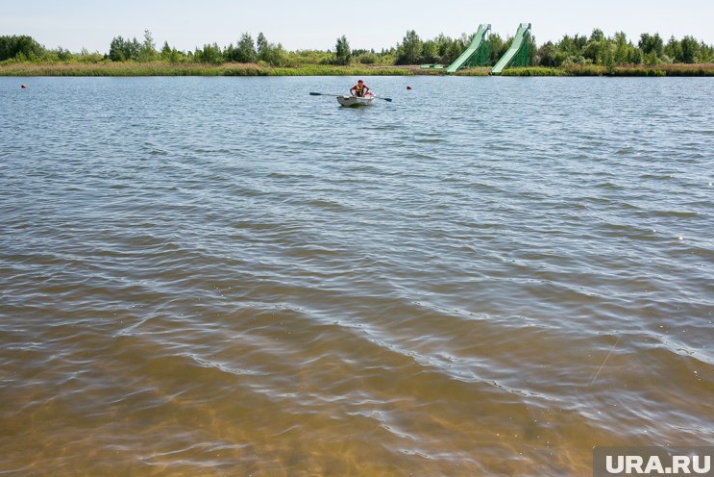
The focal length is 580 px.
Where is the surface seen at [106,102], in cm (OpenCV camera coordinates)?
(-2056, -1115, 4787)

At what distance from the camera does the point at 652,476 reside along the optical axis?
15.8ft

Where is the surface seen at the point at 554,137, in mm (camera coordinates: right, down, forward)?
(8687, -4449, 25576)

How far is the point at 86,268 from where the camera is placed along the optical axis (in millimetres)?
9589

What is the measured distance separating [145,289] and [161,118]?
2864 centimetres

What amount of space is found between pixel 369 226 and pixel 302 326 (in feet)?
15.4

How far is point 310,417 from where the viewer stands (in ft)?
18.2

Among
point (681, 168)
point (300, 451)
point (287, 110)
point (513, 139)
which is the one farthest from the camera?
point (287, 110)

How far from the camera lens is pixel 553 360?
21.7 ft

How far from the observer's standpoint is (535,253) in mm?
10141

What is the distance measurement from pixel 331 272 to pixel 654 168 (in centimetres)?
1295

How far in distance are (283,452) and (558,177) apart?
13685mm

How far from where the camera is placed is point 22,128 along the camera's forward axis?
2977 cm

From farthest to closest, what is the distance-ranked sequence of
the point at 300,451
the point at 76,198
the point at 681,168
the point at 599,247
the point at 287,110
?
the point at 287,110, the point at 681,168, the point at 76,198, the point at 599,247, the point at 300,451

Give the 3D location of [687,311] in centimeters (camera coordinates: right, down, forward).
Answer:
(445, 98, 785)

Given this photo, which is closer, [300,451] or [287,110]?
[300,451]

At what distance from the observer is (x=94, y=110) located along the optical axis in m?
40.6

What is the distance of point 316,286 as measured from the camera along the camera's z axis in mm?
8853

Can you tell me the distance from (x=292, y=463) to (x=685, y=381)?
421 cm

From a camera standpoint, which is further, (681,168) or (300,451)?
(681,168)

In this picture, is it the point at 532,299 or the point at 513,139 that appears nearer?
the point at 532,299

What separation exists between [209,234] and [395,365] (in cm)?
618

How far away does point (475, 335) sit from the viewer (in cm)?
722
